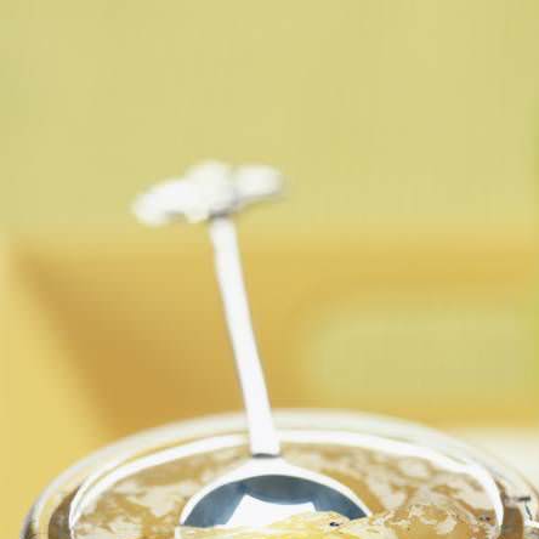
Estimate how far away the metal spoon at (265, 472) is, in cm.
44.8
